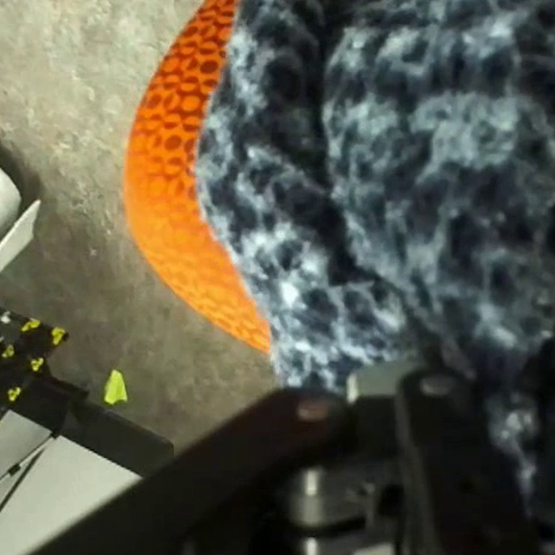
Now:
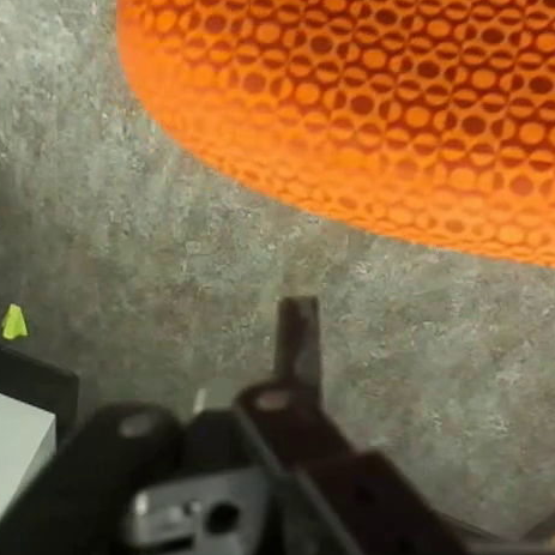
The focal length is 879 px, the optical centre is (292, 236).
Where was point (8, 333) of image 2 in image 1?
[110, 398]
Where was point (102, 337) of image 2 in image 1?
[196, 406]
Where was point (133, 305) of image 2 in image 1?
[224, 380]
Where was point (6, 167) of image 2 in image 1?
[111, 242]
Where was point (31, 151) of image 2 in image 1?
hidden
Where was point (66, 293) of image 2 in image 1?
[163, 363]
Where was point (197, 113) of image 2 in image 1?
[177, 262]
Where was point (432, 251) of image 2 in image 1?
hidden
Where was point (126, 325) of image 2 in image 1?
[218, 396]
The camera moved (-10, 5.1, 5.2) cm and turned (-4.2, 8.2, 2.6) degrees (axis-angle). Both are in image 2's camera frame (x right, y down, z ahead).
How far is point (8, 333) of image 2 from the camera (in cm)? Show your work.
In image 1: (110, 398)
Lens distortion: small
With the camera's turn undone = (110, 398) rotated by (4.2, -8.2, -2.6) degrees = (-17, 348)
Parallax in x = -17 - 8 = -25 px
Pixels from centre = -17 - 292 = -309 px
Depth = (focal length * move right - pixels from centre * move ahead) / parallax = (879 * (-10) - (-309) * 5.2) / (-25) = (-8790 - (-1606.8)) / (-25) = -7183.2 / (-25) = 287.3 cm
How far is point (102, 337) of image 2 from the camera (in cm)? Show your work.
In image 1: (196, 406)
Lens distortion: small
With the camera's turn undone = (196, 406) rotated by (4.2, -8.2, -2.6) degrees = (74, 350)
Parallax in x = 74 - 102 = -28 px
Pixels from centre = 74 - 292 = -218 px
Depth = (focal length * move right - pixels from centre * move ahead) / parallax = (879 * (-10) - (-218) * 5.2) / (-28) = (-8790 - (-1133.6)) / (-28) = -7656.4 / (-28) = 273.4 cm
